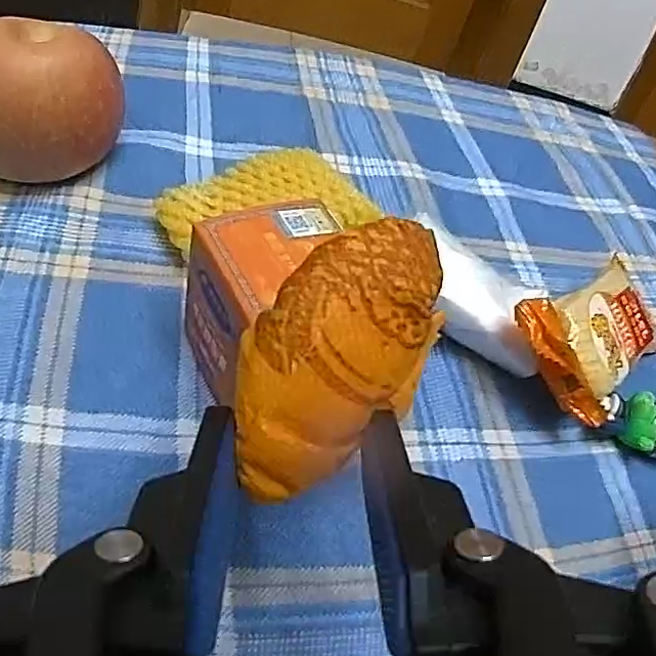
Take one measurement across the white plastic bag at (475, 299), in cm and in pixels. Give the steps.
Actual span ≈ 3.0 cm
Endpoints: (449, 338), (495, 270)
Apparent span = √((495 − 449)² + (338 − 270)²) = 82 px
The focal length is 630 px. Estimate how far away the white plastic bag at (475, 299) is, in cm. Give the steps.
Distance = focal length × actual span / apparent span = 630 × 3.0 / 82 = 23.0 cm
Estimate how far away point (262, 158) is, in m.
0.268
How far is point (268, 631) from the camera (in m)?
0.147
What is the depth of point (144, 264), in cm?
23.0
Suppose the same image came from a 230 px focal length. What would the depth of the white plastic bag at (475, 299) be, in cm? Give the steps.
Distance = focal length × actual span / apparent span = 230 × 3.0 / 82 = 8.4 cm
